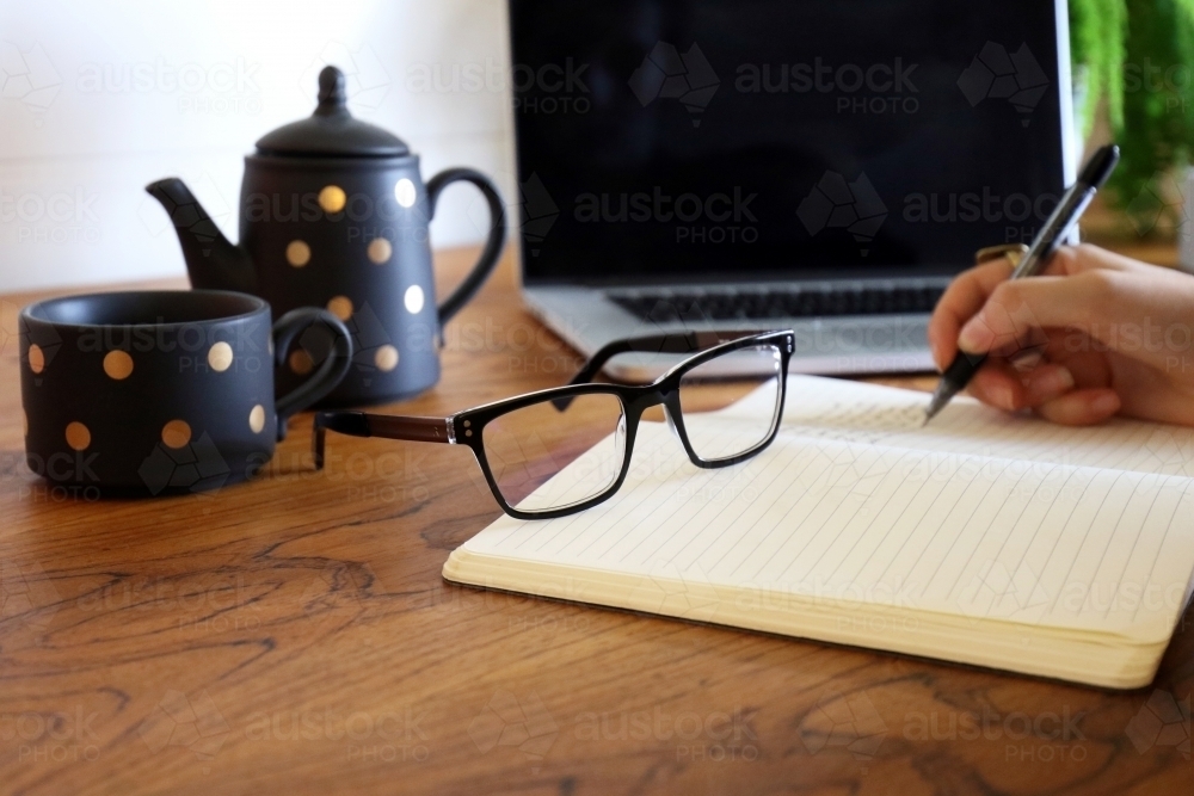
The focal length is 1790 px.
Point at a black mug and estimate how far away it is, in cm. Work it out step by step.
Location: (162, 388)
Edges: (22, 402), (349, 364)
Apparent span = sqrt((349 - 22)**2 + (402 - 364)**2) = 329 px
Actual span ~ 12.9 cm
Depth = focal length * actual span / apparent span = 1790 * 12.9 / 329 = 70.2 cm
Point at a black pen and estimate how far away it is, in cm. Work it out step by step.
Location: (1034, 261)
Edges: (924, 421), (1113, 144)
Apparent span = sqrt((1113 - 924)**2 + (421 - 144)**2) = 335 px
Actual span ~ 15.5 cm
Depth = focal length * actual span / apparent span = 1790 * 15.5 / 335 = 82.8 cm
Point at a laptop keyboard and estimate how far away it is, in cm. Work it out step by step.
Location: (776, 303)
Edges: (609, 298), (943, 291)
Apparent span = sqrt((943 - 609)**2 + (298 - 291)**2) = 334 px
Actual span ~ 18.4 cm
Depth = focal length * actual span / apparent span = 1790 * 18.4 / 334 = 98.6 cm
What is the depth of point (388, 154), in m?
0.815
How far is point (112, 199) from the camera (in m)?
1.126
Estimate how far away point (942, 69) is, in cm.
103.2
